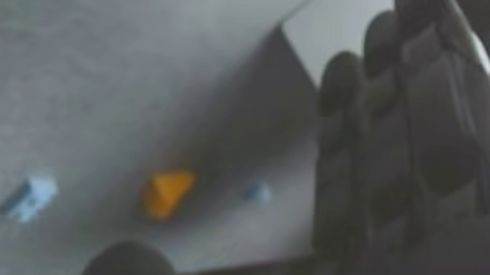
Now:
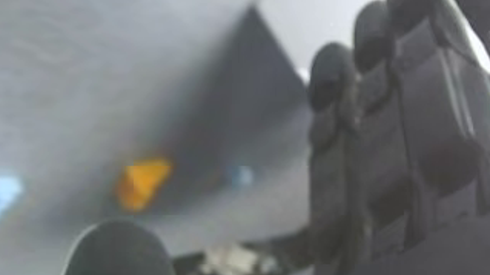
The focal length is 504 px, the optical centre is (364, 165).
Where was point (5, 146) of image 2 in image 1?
[47, 149]
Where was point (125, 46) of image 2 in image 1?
[161, 61]
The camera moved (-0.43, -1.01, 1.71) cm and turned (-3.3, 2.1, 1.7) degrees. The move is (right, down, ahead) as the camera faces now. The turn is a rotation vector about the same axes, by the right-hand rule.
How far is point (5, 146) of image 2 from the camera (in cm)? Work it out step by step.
Match in image 1: (47, 149)
Lens distortion: small
With the camera's turn undone = (47, 149) rotated by (3.3, -2.1, -1.7) degrees = (19, 129)
Shift in y = 129 - 146 = -17 px
Pixels from centre = 129 - 165 = -36 px
Depth = (focal length * move down - pixels from centre * move ahead) / shift = (504 * (-1.01) - (-36) * 1.71) / (-17) = (-509.04 - (-61.56)) / (-17) = -447.48 / (-17) = 26.3 cm
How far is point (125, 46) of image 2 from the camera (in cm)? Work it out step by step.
Match in image 1: (161, 61)
Lens distortion: small
With the camera's turn undone = (161, 61) rotated by (3.3, -2.1, -1.7) degrees = (133, 35)
Shift in y = 35 - 46 = -11 px
Pixels from centre = 35 - 165 = -130 px
Depth = (focal length * move down - pixels from centre * move ahead) / shift = (504 * (-1.01) - (-130) * 1.71) / (-11) = (-509.04 - (-222.3)) / (-11) = -286.74 / (-11) = 26.1 cm
